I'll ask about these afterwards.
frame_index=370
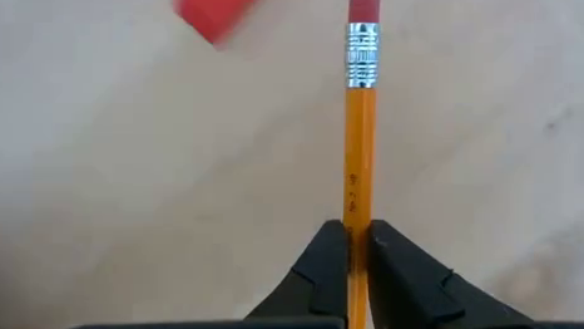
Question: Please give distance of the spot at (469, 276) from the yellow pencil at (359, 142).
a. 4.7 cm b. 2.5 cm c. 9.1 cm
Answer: c

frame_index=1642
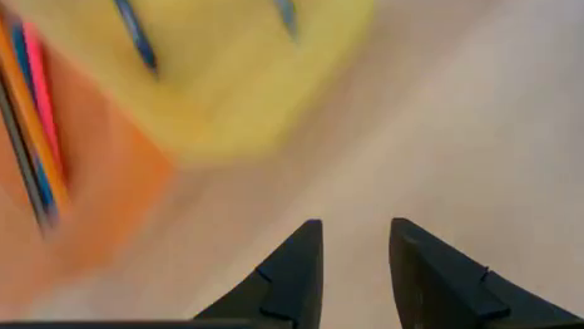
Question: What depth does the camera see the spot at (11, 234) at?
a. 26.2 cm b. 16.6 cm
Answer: a

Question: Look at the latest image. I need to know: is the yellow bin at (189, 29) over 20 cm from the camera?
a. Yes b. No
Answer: a

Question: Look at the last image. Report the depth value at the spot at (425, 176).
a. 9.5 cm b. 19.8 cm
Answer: b

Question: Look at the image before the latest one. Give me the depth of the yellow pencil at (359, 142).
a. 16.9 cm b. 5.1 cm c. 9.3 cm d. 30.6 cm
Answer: c

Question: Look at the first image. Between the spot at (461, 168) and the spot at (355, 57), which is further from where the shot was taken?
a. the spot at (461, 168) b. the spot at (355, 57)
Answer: a

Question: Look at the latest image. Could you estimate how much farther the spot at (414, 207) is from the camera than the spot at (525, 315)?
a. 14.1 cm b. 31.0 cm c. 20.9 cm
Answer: a

